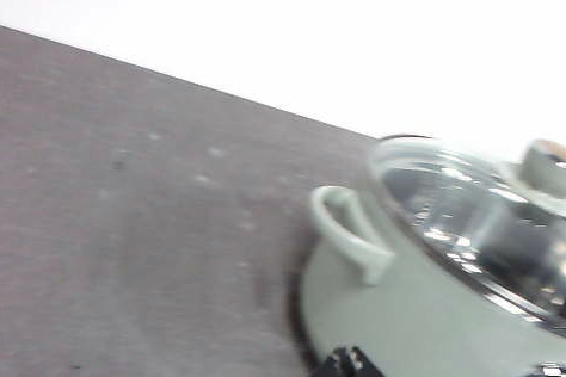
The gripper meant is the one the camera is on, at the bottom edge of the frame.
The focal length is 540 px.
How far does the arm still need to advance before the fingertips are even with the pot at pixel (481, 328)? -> Something like 0.142m.
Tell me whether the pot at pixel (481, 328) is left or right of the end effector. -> right
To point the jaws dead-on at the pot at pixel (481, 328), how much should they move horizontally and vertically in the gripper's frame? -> The gripper should go 0.072m to the right and 0.065m down.
